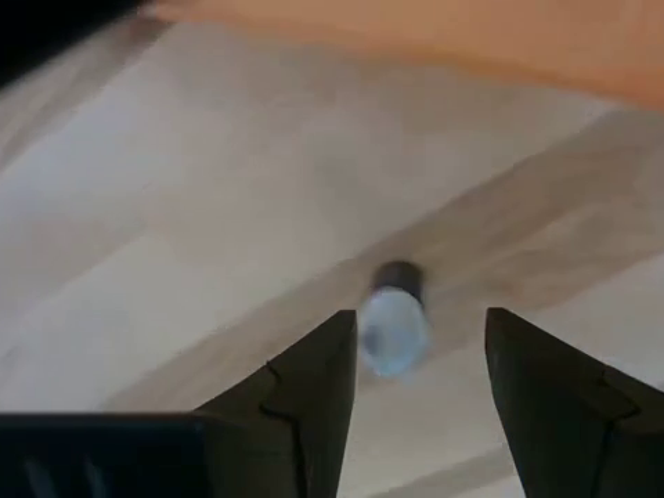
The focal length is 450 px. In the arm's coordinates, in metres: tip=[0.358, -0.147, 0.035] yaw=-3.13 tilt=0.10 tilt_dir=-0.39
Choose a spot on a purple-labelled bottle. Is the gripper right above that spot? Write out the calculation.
Purple-labelled bottle: at (392, 317)
Where the gripper would land: (426, 269)
Gap right in the image ≈ -0.009 m
Gap up in the image ≈ -0.005 m
Image right, in the arm's axes = (cos(yaw), sin(yaw)) = (cos(-3.13), sin(-3.13)) = (-1.000, -0.012)
Image up, in the arm's axes = (-sin(yaw), cos(yaw)) = (0.012, -1.000)
Move = gap right × image right + gap up × image up = -0.009 × (-1.000, -0.012) + (-0.005) × (0.012, -1.000) = (0.009, 0.005) m
Goal = tip + move = (0.358, -0.147) + (0.009, 0.005) = (0.367, -0.142) m
Length of the move = √(0.009² + 0.005²) = 0.010 m
Lined up (within 0.02 m)? 0.010 < 0.02, so yes
